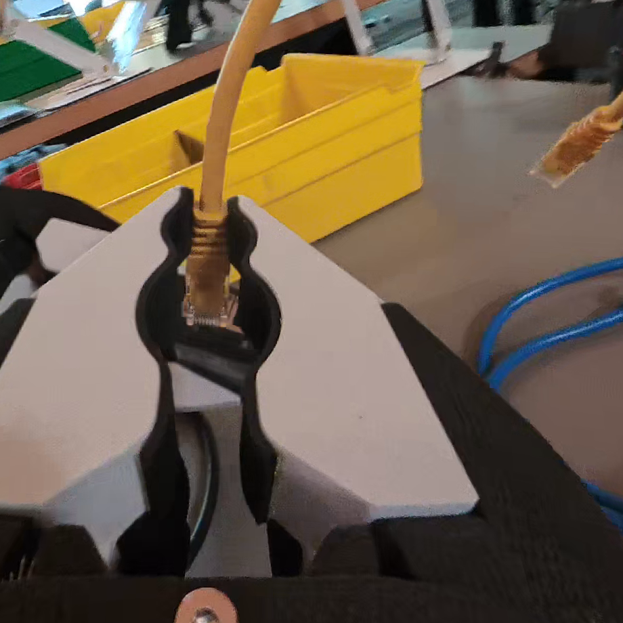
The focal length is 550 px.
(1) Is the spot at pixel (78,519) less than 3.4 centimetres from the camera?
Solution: no
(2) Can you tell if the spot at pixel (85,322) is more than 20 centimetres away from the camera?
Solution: no
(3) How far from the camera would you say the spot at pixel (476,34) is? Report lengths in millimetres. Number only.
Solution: 812
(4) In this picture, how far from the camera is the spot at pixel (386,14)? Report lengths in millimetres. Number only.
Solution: 4423
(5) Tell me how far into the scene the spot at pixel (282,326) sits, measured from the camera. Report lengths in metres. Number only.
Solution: 0.092
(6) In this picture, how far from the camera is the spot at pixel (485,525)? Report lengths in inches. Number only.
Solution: 2.8
